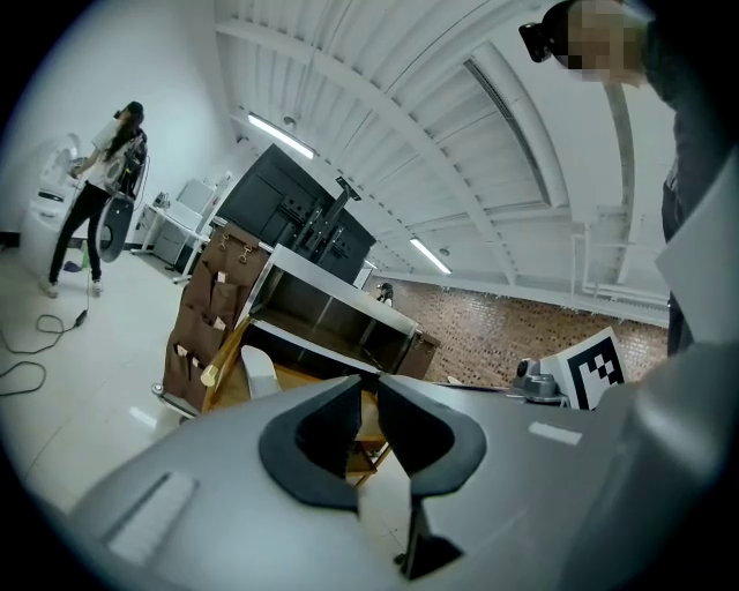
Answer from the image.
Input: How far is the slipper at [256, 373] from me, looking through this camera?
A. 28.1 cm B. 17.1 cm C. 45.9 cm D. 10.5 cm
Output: C
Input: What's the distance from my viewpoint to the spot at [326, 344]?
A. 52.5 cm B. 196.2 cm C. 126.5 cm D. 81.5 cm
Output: D
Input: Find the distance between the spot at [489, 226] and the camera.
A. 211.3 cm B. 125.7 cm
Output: A
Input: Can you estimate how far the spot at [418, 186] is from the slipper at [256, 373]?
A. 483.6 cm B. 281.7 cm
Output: B
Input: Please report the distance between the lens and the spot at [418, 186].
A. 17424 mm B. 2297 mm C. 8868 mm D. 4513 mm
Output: B
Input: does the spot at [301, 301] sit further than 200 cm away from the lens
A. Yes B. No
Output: B
